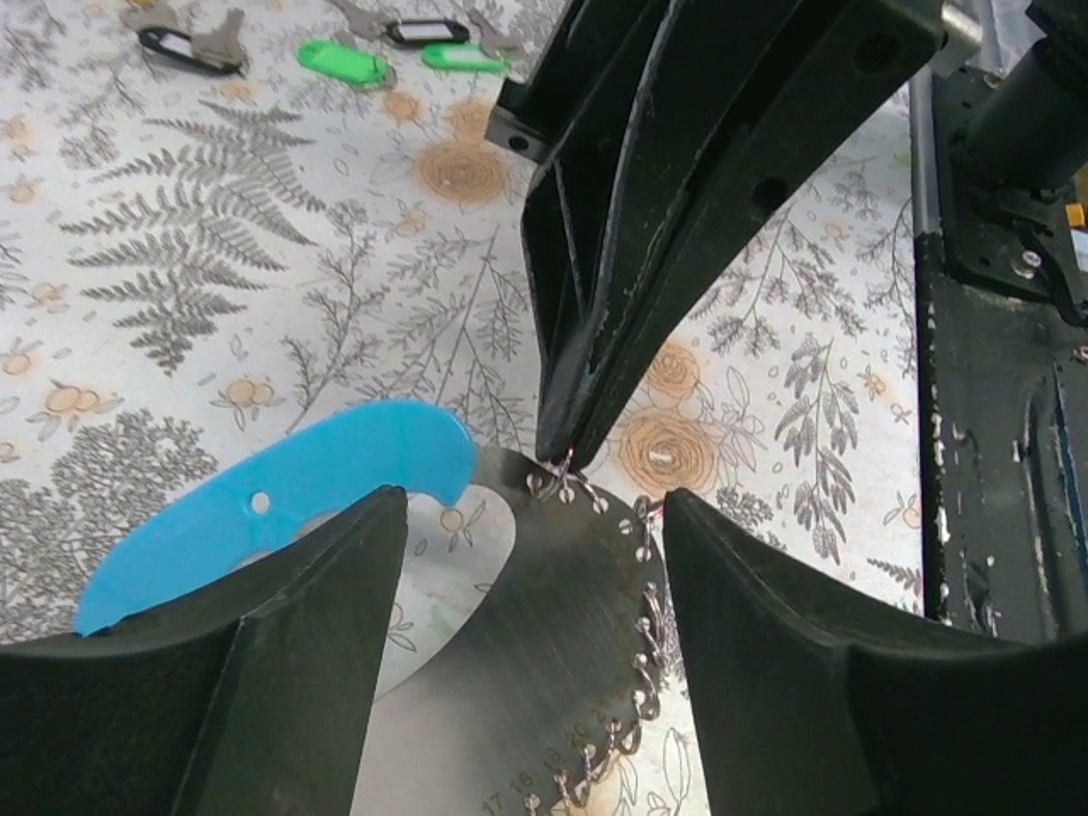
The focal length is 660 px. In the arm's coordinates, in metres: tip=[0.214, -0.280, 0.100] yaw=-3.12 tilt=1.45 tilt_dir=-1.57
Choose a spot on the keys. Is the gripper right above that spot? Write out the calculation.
Keys: pixel (340, 62)
Where the gripper would land: (516, 548)
Gap right in the picture ≈ -0.096 m
Gap up in the picture ≈ 0.278 m
Picture right, in the arm's axes = (cos(yaw), sin(yaw)) = (cos(-3.12), sin(-3.12)) = (-1.000, -0.022)
Picture up, in the arm's axes = (-sin(yaw), cos(yaw)) = (0.022, -1.000)
Move = gap right * picture right + gap up * picture up = -0.096 * (-1.000, -0.022) + 0.278 * (0.022, -1.000) = (0.102, -0.276) m
New position = tip + move = (0.214, -0.280) + (0.102, -0.276) = (0.316, -0.556) m
Distance to move = sqrt(0.102^2 + (-0.276)^2) = 0.294 m
Lined up (within 0.02 m)? 0.294 >= 0.02, so no
